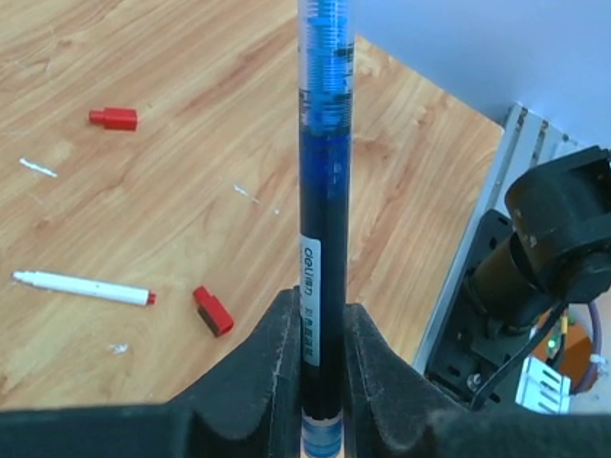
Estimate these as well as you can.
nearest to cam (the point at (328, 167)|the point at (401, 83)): The point at (328, 167).
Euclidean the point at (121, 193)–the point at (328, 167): 13.1 inches.
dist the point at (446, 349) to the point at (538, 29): 15.7 inches.
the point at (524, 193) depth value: 15.0 inches.
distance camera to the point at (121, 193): 16.1 inches.
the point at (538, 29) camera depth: 24.4 inches.
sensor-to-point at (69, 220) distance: 15.0 inches.
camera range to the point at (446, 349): 16.4 inches.
